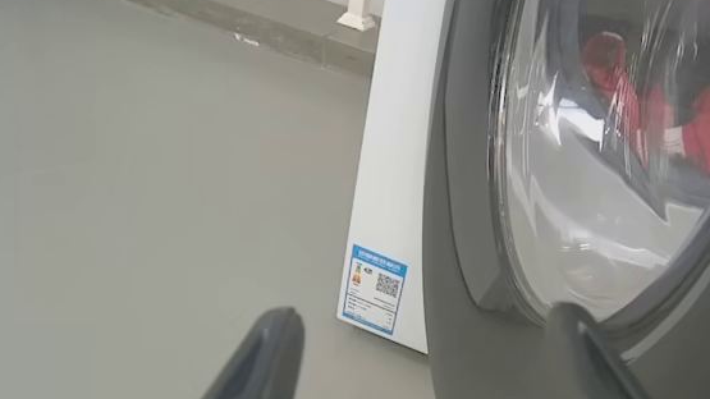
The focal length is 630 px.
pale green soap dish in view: no
